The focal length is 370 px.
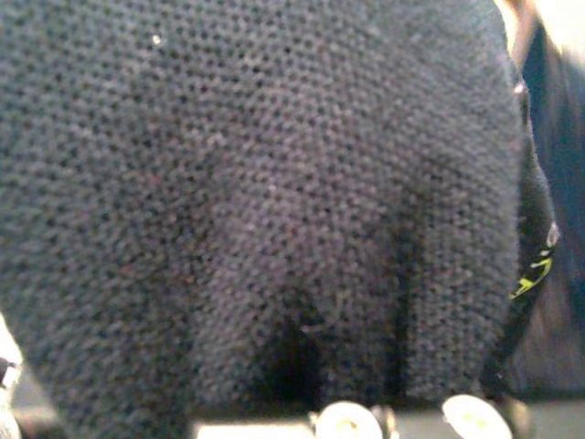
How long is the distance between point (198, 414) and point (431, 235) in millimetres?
48

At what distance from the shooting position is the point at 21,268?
0.06 metres

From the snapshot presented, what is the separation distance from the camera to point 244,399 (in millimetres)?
66

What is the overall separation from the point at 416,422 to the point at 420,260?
2.6 centimetres

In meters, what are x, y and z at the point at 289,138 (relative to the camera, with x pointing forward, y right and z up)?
(0.061, -0.001, 0.013)

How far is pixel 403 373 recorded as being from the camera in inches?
2.64

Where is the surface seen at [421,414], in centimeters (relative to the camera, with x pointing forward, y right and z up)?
(5.6, 2.0, -3.0)

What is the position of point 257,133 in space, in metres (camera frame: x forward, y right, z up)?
(0.062, -0.006, 0.014)

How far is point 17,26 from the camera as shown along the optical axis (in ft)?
0.20

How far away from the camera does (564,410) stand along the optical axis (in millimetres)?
61

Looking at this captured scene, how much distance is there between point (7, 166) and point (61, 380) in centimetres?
3.7

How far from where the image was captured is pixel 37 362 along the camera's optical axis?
0.203 feet

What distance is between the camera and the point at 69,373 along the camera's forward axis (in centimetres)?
6.2

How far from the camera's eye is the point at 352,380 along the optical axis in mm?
67

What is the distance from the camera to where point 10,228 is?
0.203ft

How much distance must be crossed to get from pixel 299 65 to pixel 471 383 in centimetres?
6.4

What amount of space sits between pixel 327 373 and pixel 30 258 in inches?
2.17
